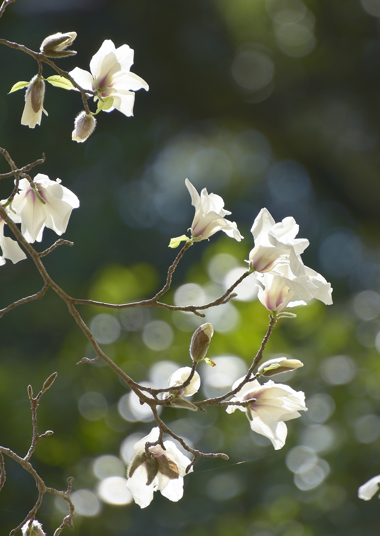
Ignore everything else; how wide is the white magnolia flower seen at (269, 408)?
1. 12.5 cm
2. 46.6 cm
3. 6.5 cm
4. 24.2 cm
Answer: 3. 6.5 cm
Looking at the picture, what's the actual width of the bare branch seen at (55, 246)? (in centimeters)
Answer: 0.5 cm
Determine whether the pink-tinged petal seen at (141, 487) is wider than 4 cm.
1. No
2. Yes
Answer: 1. No
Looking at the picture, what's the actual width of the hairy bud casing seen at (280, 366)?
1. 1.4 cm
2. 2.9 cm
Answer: 1. 1.4 cm
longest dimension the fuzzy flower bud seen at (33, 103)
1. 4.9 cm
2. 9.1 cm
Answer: 1. 4.9 cm
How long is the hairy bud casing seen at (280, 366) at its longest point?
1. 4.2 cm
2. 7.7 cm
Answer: 1. 4.2 cm
